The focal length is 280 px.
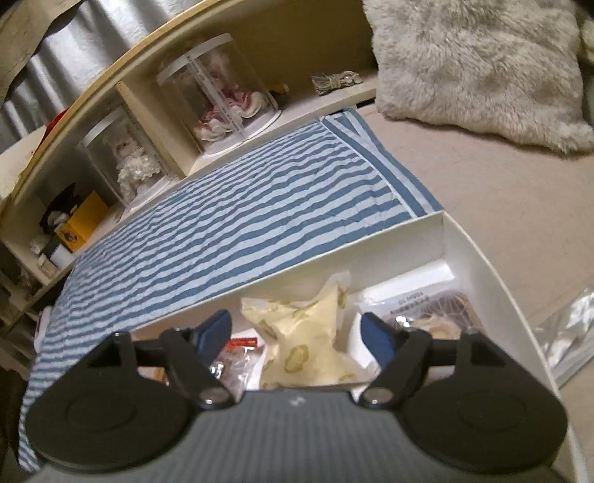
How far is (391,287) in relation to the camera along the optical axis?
214mm

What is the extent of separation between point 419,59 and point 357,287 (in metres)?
0.307

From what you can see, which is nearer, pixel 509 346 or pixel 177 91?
pixel 509 346

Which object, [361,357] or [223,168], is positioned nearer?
[361,357]

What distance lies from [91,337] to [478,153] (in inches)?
24.31

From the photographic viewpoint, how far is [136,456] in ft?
0.107

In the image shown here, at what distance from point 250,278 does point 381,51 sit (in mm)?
373

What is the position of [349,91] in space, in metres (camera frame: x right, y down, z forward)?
(0.104, -0.315, 0.473)

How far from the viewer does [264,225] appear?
32.2cm

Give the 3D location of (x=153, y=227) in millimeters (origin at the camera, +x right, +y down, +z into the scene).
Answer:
(-259, -44, 450)

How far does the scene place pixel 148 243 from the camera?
0.418 meters

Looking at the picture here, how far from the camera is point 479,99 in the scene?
25.0 cm

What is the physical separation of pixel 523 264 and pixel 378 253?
13.6 centimetres

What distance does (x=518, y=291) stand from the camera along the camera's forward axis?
0.551 feet

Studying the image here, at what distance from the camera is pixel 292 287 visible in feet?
0.716

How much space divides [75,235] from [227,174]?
0.570 metres

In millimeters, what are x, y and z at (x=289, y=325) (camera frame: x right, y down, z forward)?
(-5, 51, 188)

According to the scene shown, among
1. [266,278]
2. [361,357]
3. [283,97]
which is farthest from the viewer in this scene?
[283,97]

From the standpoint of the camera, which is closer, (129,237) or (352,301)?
(352,301)

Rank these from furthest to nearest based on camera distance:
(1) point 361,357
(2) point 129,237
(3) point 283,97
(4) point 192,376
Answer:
(3) point 283,97
(2) point 129,237
(1) point 361,357
(4) point 192,376

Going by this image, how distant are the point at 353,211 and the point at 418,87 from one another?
0.217 meters

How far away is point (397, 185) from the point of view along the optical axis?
0.902 feet

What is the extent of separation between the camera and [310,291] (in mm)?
222
